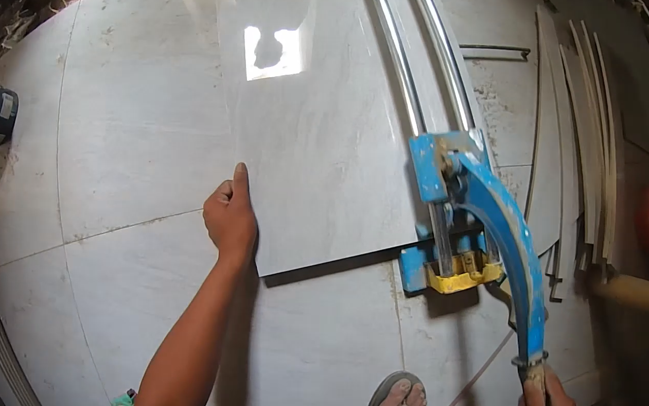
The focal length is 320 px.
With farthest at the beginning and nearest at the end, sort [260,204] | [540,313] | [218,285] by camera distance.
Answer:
1. [260,204]
2. [218,285]
3. [540,313]

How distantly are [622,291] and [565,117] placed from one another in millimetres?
380

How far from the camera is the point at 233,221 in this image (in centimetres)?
41.4

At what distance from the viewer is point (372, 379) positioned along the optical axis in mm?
479

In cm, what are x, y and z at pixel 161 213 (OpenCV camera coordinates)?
(-26.9, 0.8, 47.3)

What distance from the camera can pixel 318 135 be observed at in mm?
456

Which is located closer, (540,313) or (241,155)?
(540,313)

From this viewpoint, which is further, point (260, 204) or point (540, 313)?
point (260, 204)

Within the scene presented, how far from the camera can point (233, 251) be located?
0.40 m

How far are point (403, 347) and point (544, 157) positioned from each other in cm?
44.6

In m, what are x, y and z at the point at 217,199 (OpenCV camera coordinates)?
(-0.148, -0.008, 0.425)

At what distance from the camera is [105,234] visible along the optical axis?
465 mm

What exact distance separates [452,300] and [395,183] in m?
0.23

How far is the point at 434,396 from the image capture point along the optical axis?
483 mm

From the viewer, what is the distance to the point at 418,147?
1.318ft

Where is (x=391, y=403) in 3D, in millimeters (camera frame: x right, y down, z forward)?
(109, 331, 443)

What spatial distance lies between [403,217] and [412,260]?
69mm

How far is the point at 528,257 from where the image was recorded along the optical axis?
0.886ft

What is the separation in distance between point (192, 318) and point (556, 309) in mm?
681

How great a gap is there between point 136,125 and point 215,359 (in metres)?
0.41

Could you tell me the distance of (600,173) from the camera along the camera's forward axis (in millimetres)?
468

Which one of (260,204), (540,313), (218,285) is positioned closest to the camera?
(540,313)
